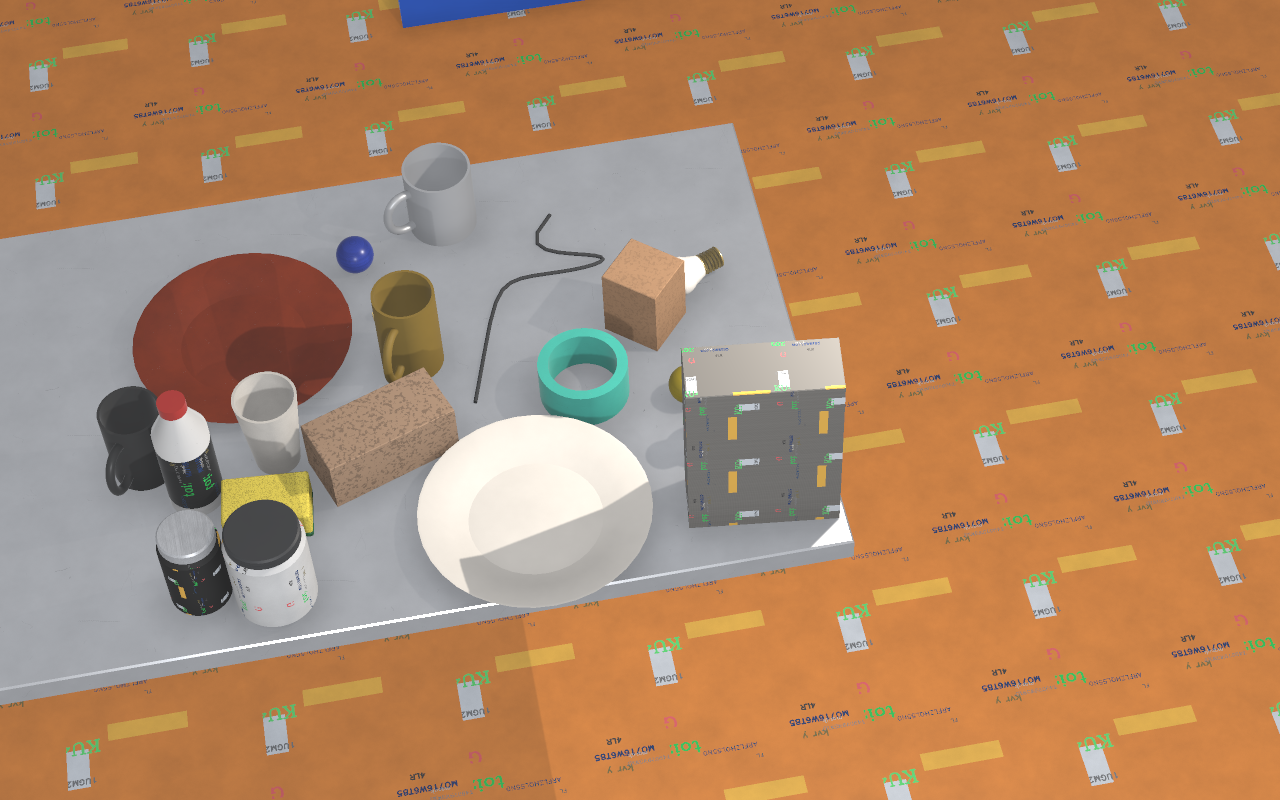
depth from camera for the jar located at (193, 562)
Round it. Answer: 8 feet.
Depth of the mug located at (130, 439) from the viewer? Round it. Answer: 9 feet.
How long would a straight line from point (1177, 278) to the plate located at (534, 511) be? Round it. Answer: 6 feet.
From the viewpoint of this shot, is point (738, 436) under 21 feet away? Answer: Yep.
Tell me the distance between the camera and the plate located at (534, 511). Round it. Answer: 9 feet.
